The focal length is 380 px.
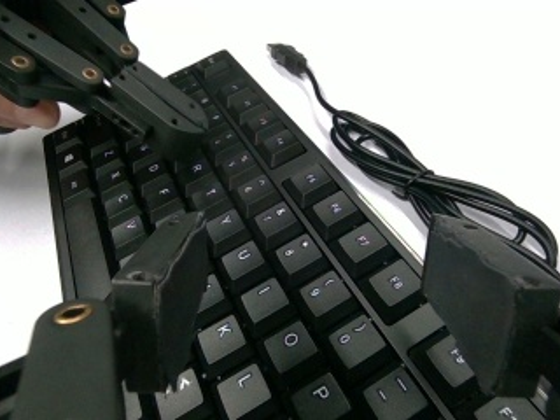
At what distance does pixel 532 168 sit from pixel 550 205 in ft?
0.070

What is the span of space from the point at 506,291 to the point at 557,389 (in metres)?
0.016

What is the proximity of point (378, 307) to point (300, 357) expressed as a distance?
31 millimetres

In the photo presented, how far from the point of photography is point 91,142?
0.698ft

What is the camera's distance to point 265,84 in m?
0.251

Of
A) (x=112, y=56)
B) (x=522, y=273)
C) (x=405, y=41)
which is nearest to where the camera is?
(x=522, y=273)

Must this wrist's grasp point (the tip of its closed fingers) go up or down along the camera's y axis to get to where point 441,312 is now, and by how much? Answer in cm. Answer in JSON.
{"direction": "down", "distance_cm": 1.7}

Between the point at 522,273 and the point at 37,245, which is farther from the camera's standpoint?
the point at 37,245

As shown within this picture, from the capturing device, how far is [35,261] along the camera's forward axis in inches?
7.42

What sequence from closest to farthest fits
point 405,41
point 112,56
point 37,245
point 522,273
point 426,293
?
point 522,273, point 426,293, point 112,56, point 37,245, point 405,41

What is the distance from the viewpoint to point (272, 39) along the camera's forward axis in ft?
0.930

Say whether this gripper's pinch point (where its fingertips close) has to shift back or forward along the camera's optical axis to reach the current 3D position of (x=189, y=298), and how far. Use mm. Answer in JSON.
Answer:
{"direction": "back", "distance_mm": 31}

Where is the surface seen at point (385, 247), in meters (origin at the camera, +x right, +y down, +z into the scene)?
(0.038, 0.013, 0.136)

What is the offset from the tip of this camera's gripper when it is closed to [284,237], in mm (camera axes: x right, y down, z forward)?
(-6, 4, 38)

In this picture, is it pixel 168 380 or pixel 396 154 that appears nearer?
pixel 168 380

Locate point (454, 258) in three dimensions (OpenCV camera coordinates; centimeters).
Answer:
(3.7, 1.0, 8.2)

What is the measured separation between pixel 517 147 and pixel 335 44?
0.460 feet

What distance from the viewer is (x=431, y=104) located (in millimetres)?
210

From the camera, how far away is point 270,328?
129 millimetres

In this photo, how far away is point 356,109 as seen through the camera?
219mm

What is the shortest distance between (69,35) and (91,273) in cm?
10.9

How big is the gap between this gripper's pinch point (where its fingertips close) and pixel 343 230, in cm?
3.9

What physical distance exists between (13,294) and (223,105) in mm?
141

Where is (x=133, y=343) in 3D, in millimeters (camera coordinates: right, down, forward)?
(-26, 24, 67)

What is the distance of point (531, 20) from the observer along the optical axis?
0.240 m

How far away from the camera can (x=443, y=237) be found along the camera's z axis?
8.6 centimetres

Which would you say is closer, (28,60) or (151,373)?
(151,373)
